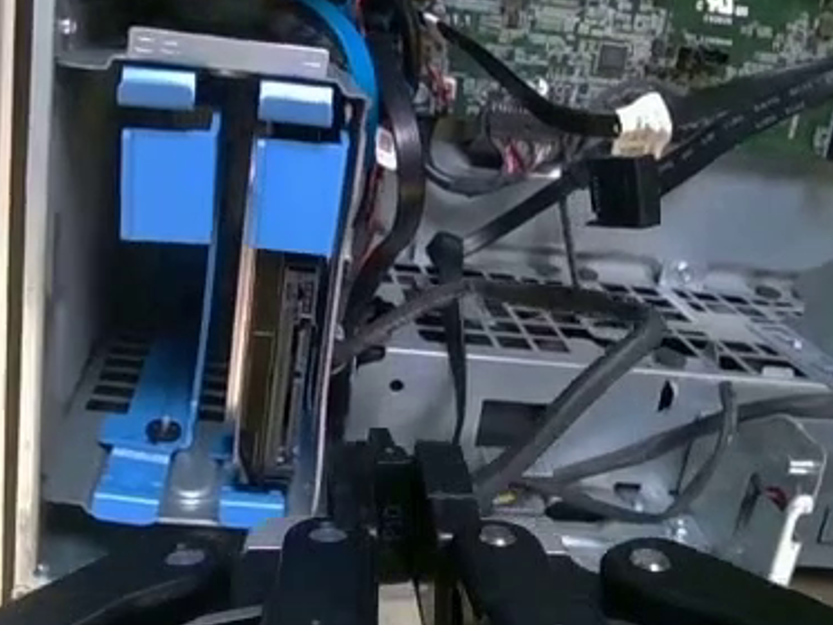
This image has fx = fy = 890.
After turning this image 90 degrees to the right, is the perforated grey cage in the top or bottom half?

Bottom

Which side edge of the frame is the perforated grey cage farthest from: left or right?

Left

Would the disk need a longer hook than the perforated grey cage to pull it in to the camera?

No

After turning the image a quarter turn clockwise, would the black connector sit above or below the disk?

Below

Counting sideways only, which of the disk or the black connector sits farther from the left side of the frame?

The black connector

Sorting items by how far they are from the camera, closest first, does the black connector come after the perforated grey cage?

No

